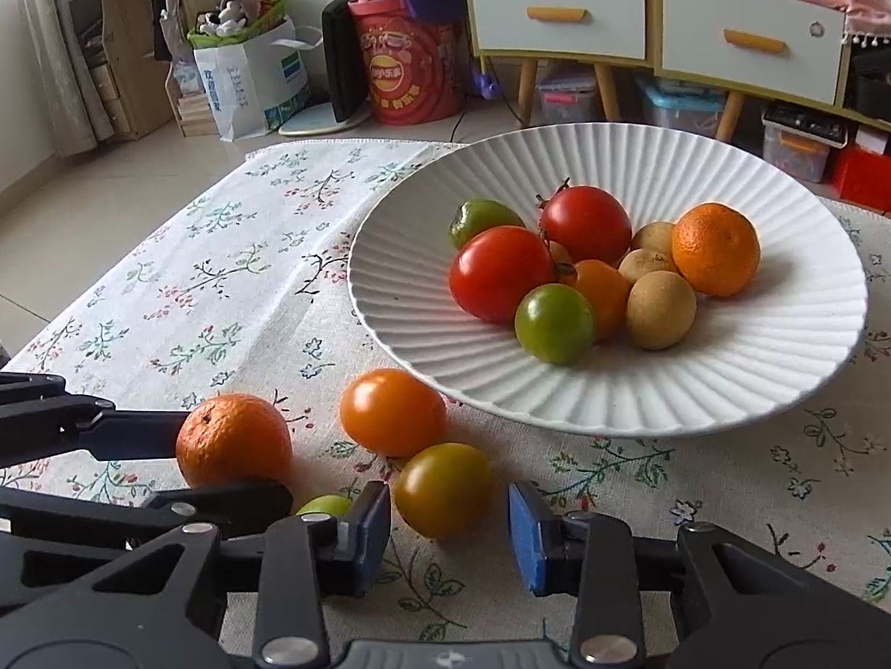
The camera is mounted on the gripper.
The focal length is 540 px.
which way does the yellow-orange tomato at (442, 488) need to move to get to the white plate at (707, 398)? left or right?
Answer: Right.
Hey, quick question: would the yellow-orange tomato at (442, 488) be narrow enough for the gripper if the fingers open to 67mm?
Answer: Yes.
